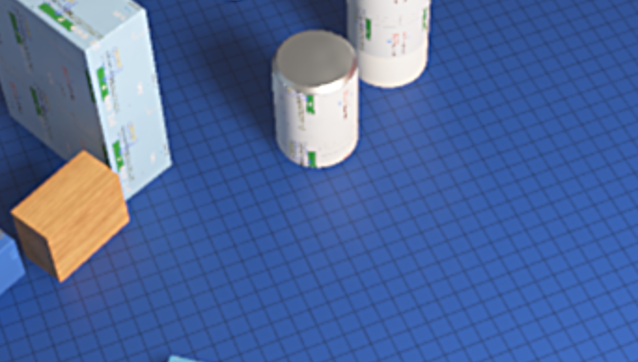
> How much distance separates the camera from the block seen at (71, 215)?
Close to 120 centimeters.
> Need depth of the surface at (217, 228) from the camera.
Its depth is about 127 centimeters.
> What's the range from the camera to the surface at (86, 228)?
Around 123 centimeters.
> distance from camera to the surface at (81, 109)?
It's about 121 centimeters away.
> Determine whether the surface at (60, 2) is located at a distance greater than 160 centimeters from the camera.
nope
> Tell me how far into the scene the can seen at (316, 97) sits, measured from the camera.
Somewhere near 123 centimeters.
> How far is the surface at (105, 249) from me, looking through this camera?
Roughly 126 centimeters from the viewpoint.
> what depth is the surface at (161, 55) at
Somewhere near 140 centimeters.
